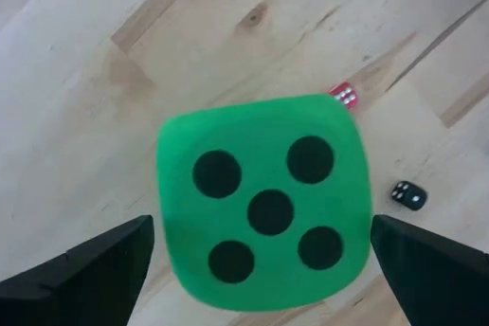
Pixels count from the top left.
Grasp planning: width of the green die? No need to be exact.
7 cm
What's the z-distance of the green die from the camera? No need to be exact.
11 cm
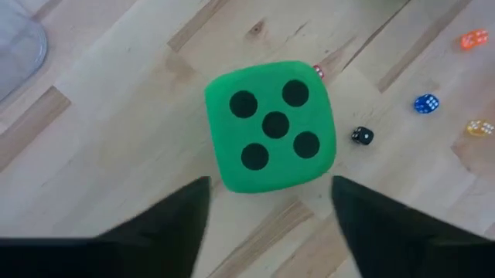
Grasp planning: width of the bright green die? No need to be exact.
8 cm
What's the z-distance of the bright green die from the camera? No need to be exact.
15 cm
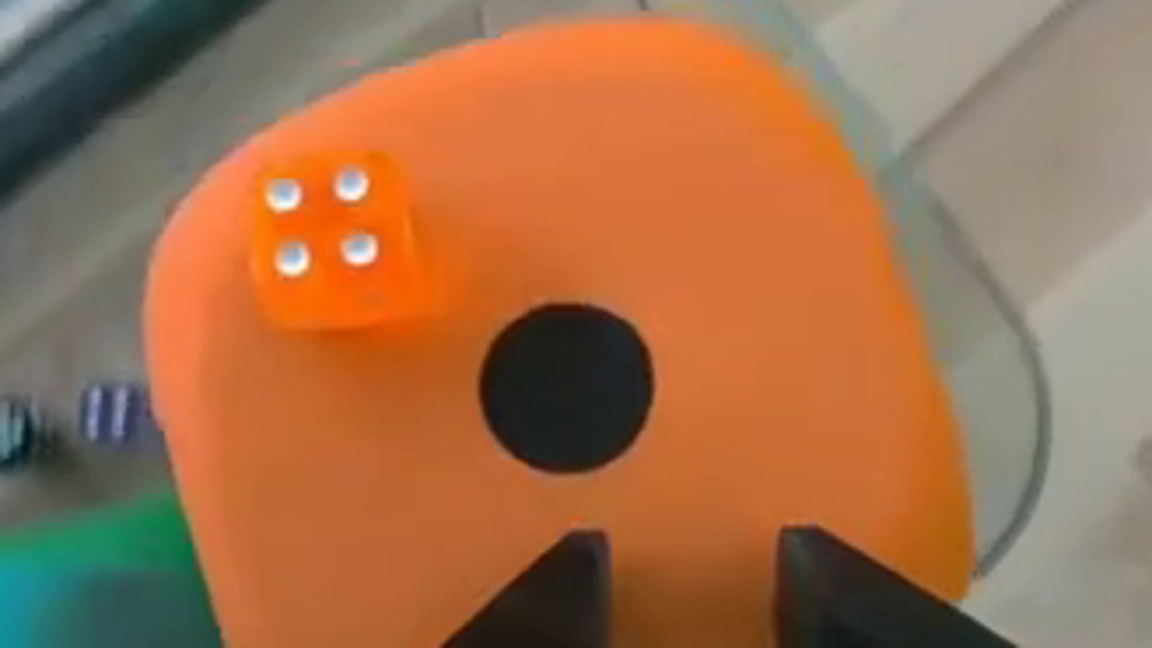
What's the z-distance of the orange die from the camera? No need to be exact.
11 cm
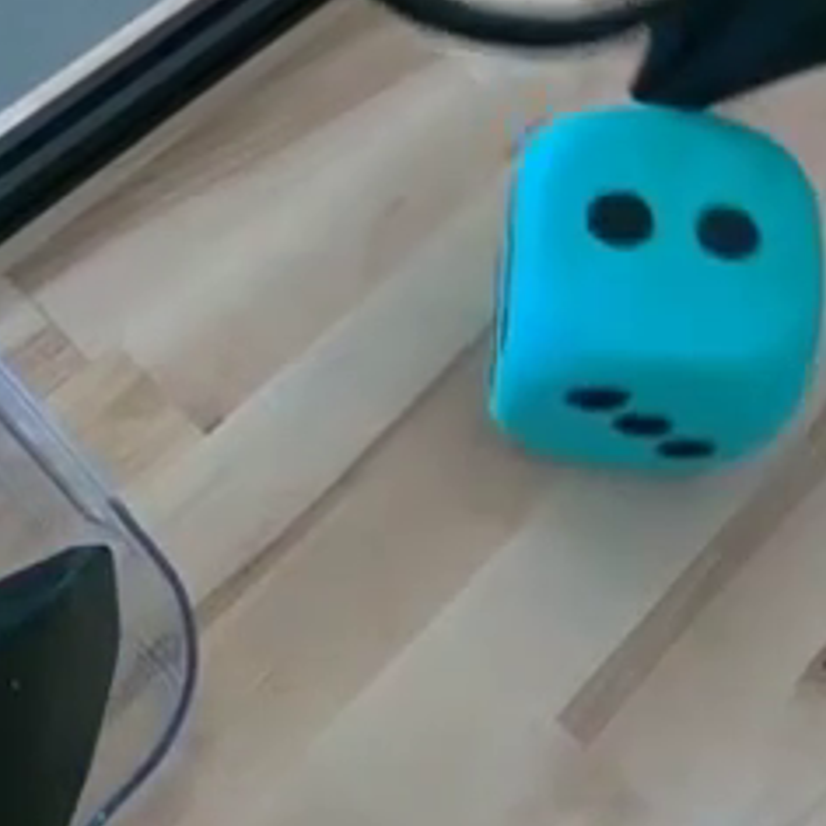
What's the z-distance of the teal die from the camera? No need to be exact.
28 cm
